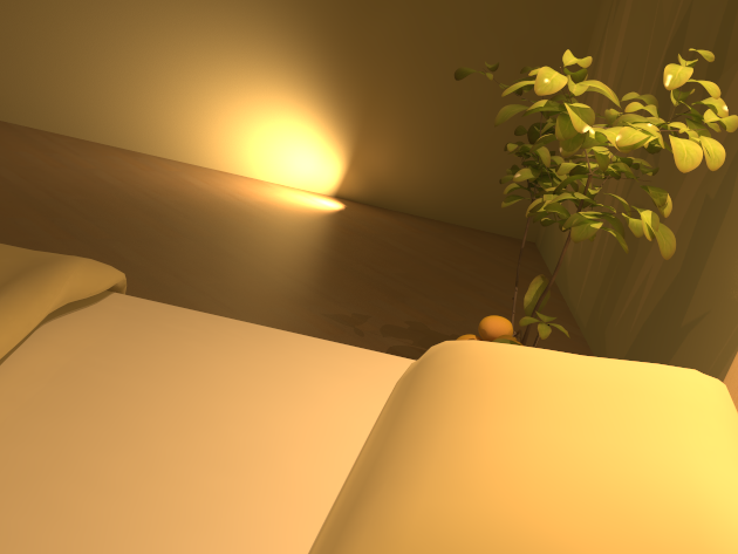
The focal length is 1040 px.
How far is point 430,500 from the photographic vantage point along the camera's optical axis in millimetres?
922

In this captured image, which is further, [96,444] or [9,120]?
[9,120]

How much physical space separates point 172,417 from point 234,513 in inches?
8.4

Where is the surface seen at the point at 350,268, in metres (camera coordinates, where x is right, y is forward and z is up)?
(-0.06, 3.45, 0.03)

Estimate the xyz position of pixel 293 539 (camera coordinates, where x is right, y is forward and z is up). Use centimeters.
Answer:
(-8, 106, -27)

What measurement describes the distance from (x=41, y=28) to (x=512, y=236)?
2170 mm

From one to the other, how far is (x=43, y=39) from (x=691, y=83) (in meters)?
2.73

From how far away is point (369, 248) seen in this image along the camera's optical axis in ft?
12.3

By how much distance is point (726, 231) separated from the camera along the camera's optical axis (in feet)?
7.54

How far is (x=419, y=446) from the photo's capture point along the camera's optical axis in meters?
1.06

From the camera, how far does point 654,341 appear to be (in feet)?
8.62

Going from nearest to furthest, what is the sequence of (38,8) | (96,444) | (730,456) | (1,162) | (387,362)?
(730,456), (96,444), (387,362), (1,162), (38,8)

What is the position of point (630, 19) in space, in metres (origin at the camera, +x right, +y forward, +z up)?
(0.92, 3.62, 0.90)

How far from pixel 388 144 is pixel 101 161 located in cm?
118

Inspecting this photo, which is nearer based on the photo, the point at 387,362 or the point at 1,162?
the point at 387,362

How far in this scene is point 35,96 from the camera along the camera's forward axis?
14.3ft

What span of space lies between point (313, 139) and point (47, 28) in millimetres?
1200

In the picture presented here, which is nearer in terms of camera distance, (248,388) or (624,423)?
(624,423)

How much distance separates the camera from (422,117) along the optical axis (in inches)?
171

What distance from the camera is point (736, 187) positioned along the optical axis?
7.53 ft

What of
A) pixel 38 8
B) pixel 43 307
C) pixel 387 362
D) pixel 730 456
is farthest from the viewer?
pixel 38 8

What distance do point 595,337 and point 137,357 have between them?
80.3 inches

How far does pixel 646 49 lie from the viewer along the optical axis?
3324mm
